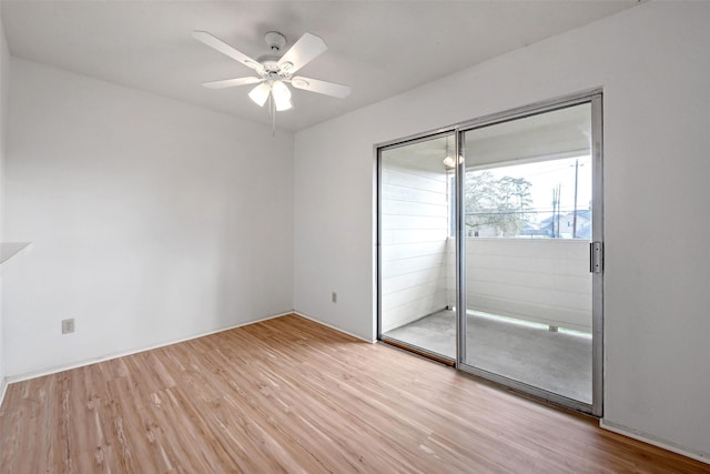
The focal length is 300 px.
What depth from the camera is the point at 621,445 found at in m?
1.72

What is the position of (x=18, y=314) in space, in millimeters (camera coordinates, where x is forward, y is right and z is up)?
(2400, -2681, -618)

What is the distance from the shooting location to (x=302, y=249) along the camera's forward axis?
4176 millimetres

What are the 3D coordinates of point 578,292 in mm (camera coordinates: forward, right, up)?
(2104, 1560, -387)

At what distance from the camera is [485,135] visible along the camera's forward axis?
252cm

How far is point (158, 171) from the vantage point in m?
3.08

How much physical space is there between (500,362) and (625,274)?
1111 mm

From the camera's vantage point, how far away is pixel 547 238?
88.3 inches

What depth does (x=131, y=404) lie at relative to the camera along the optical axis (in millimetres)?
2102

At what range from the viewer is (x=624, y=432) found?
182 centimetres

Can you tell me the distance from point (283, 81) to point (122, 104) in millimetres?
1761

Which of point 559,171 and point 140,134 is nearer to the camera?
point 559,171

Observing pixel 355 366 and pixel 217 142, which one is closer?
pixel 355 366

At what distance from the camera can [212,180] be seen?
3.46 meters

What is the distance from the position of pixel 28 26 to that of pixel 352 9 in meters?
2.16

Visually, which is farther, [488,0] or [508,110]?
[508,110]

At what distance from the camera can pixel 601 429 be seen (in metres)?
1.86

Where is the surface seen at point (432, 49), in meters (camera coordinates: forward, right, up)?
(2.25, 0.57, 1.40)

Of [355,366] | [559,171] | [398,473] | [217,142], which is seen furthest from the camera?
[217,142]

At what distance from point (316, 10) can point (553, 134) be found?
6.03 feet

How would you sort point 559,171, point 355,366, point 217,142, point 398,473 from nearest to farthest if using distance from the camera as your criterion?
point 398,473 → point 559,171 → point 355,366 → point 217,142

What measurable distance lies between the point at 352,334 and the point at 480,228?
188 cm

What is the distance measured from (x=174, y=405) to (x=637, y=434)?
2939 mm
